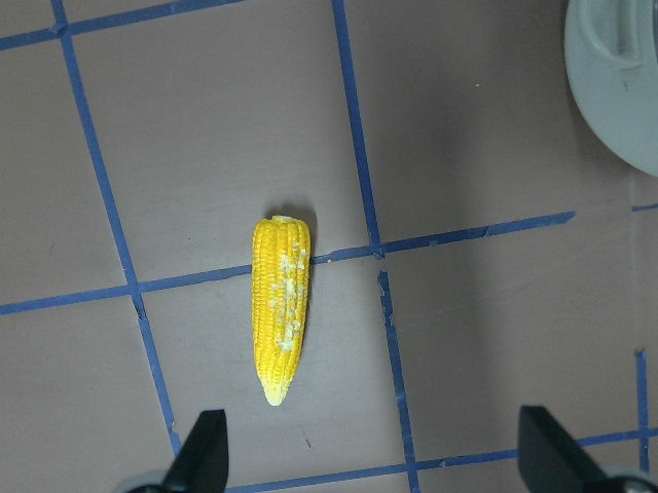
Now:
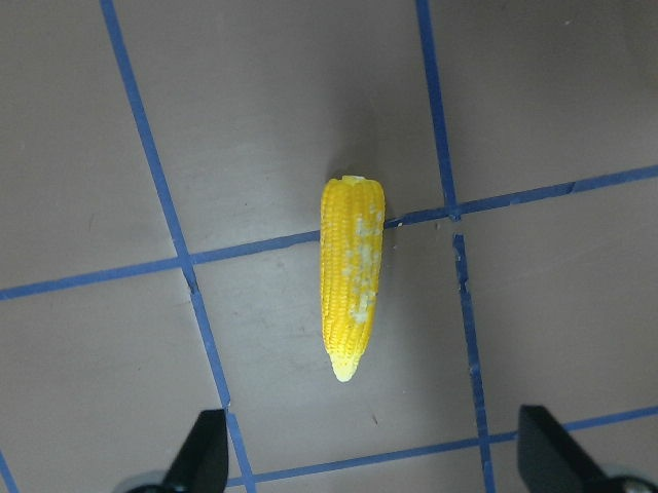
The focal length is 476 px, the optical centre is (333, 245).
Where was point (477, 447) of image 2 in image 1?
[405, 473]
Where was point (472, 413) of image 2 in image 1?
[400, 440]
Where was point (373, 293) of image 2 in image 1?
[299, 323]
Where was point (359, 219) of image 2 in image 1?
[283, 255]
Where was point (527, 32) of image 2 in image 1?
[439, 94]
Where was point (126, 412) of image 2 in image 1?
[78, 427]
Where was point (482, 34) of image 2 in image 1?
[399, 95]
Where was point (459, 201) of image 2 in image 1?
[382, 241]
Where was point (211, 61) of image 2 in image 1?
[159, 112]
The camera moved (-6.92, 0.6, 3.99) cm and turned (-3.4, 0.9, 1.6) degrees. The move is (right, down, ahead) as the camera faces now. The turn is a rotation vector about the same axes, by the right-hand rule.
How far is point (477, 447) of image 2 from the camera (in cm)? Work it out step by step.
In image 1: (405, 473)
Lens distortion: small
Corrected for the turn = (405, 473) rotated by (3.4, -0.9, -1.6) degrees = (401, 437)
Parallax in x = 401 - 477 = -76 px
Pixels from centre = 401 - 333 = 68 px
Depth = (focal length × move right - pixels from centre × move ahead) / parallax = (476 × (-6.92) - 68 × 3.99) / (-76) = (-3293.92 - 271.32) / (-76) = -3565.24 / (-76) = 46.9 cm
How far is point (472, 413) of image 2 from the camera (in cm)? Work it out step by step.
In image 1: (400, 440)
Lens distortion: small
Corrected for the turn = (400, 440) rotated by (3.4, -0.9, -1.6) degrees = (396, 406)
Parallax in x = 396 - 472 = -76 px
Pixels from centre = 396 - 333 = 63 px
Depth = (focal length × move right - pixels from centre × move ahead) / parallax = (476 × (-6.92) - 63 × 3.99) / (-76) = (-3293.92 - 251.37) / (-76) = -3545.29 / (-76) = 46.6 cm
